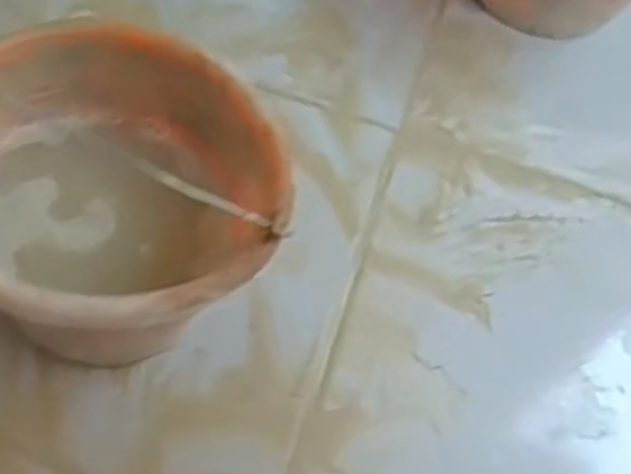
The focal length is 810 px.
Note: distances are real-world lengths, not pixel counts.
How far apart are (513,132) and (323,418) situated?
34.5cm

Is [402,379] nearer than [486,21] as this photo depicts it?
Yes

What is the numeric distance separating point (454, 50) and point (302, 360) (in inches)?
14.35

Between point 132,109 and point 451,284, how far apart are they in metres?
0.290

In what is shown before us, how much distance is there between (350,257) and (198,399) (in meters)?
0.178

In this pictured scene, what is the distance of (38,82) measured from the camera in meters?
0.569

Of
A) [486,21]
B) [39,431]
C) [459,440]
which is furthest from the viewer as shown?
[486,21]

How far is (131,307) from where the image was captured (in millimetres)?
449

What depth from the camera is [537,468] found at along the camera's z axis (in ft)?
2.012

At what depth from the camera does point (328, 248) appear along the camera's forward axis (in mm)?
682

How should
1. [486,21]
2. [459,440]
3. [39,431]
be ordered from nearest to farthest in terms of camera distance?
[39,431], [459,440], [486,21]

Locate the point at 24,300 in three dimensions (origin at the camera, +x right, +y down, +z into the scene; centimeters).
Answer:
(-16.4, 3.5, 43.6)

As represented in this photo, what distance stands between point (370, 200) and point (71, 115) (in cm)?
26.6

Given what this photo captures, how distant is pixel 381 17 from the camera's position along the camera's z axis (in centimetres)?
82.8

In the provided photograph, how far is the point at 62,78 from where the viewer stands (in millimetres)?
576

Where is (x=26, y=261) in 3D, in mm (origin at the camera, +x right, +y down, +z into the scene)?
(-195, 16, 524)

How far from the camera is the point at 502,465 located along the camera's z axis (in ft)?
1.993

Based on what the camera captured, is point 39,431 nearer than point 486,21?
Yes

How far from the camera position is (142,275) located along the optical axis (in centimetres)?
55.7

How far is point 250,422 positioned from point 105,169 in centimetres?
21.3

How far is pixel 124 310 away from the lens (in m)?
0.448

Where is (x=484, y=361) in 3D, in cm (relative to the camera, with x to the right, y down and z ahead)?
(12.4, 9.7, 64.9)
